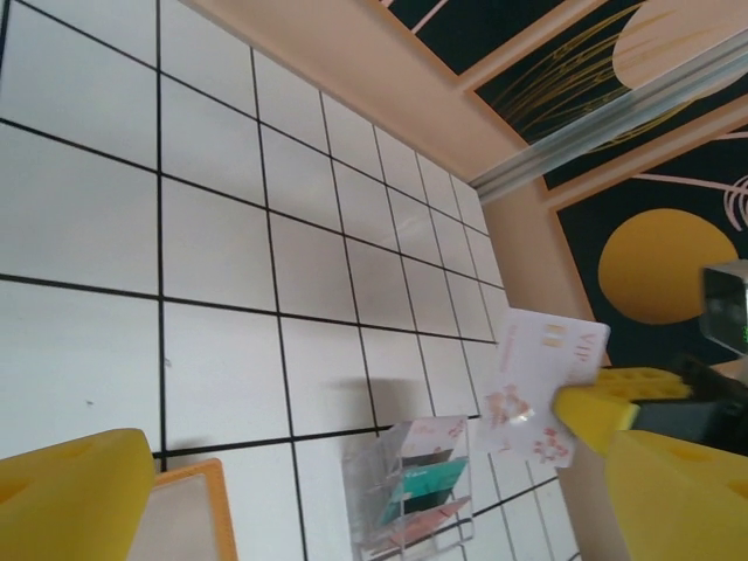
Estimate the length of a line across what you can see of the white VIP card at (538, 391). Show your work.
Physical size ≈ 8.0 cm
Opposite edges: (522, 454), (558, 317)
Size in pixels = √((558 − 522)² + (454 − 317)²) = 142 px
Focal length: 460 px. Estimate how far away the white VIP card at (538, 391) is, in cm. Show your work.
Distance = focal length × physical size / size in pixels = 460 × 8.0 / 142 = 25.9 cm
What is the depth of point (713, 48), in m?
0.671
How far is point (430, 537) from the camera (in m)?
0.423
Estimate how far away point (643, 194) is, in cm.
72.9
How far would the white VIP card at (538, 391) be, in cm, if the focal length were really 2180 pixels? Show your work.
Distance = focal length × physical size / size in pixels = 2180 × 8.0 / 142 = 122.8 cm
